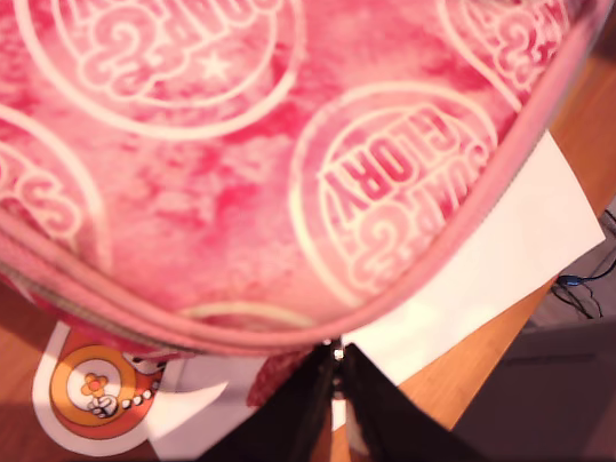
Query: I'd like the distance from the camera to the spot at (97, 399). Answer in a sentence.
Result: Relative to the camera, the spot at (97, 399) sits at a depth of 0.176 m.
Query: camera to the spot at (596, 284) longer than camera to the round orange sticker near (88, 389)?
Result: yes
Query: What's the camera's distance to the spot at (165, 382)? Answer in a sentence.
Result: The distance between the lens and the spot at (165, 382) is 0.182 m.
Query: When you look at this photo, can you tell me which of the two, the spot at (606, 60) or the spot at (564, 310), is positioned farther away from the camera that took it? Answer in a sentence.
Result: Between the spot at (606, 60) and the spot at (564, 310), the greater distance from the camera belongs to the spot at (564, 310).
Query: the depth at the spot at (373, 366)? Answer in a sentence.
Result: Seen from the camera, the spot at (373, 366) lies at a depth of 0.116 m.
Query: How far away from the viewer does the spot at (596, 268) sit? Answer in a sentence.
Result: The spot at (596, 268) appears at a camera distance of 1.158 m.
